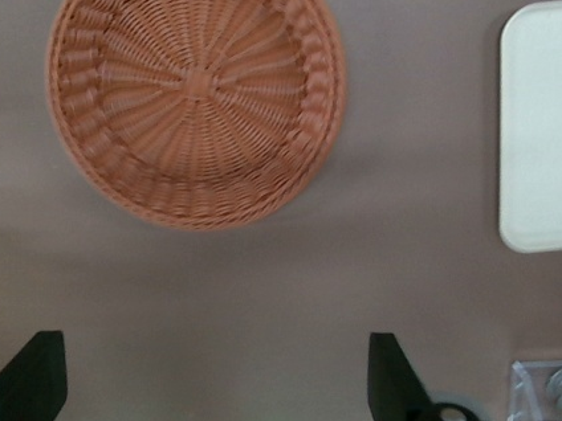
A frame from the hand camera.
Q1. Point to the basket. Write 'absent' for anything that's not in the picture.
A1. column 196, row 76

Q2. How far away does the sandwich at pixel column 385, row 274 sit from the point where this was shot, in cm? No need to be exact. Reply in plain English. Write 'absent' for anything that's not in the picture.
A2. absent

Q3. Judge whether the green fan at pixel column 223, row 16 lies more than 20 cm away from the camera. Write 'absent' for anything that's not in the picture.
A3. absent

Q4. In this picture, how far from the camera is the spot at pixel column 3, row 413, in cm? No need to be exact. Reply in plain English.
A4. Approximately 11 cm.

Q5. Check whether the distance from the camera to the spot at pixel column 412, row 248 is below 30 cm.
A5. no

